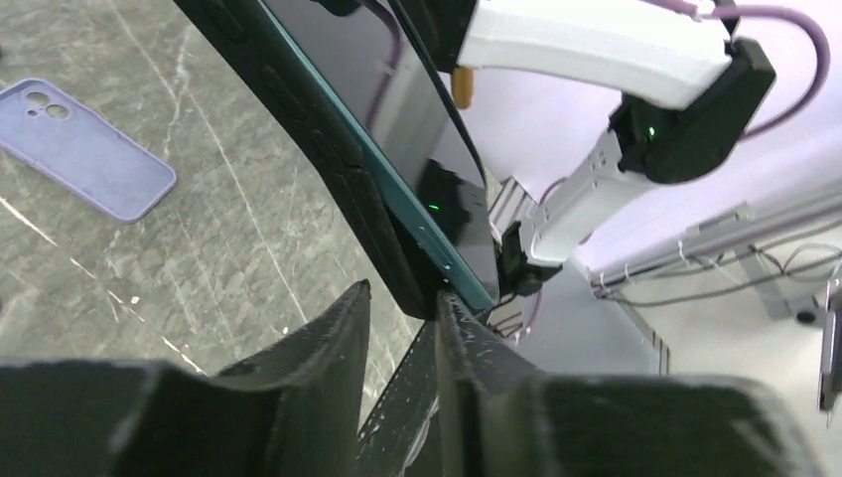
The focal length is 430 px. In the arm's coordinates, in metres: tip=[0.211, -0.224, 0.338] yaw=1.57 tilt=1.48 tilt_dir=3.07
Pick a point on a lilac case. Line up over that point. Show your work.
Lilac case: at (57, 134)
Where the gripper would land: (186, 421)
Gap right in the image: about -0.180 m
Gap up in the image: about 0.228 m
Image right, in the arm's axes = (cos(yaw), sin(yaw)) = (cos(1.57), sin(1.57)) = (0.001, 1.000)
Image up, in the arm's axes = (-sin(yaw), cos(yaw)) = (-1.000, 0.001)
Move = gap right * image right + gap up * image up = -0.180 * (0.001, 1.000) + 0.228 * (-1.000, 0.001) = (-0.228, -0.180) m
Target = tip + move = (0.211, -0.224) + (-0.228, -0.180) = (-0.017, -0.404) m
Length of the move = sqrt((-0.228)^2 + (-0.180)^2) = 0.290 m
Lined up before moving (within 0.02 m)? 0.290 >= 0.02, so no
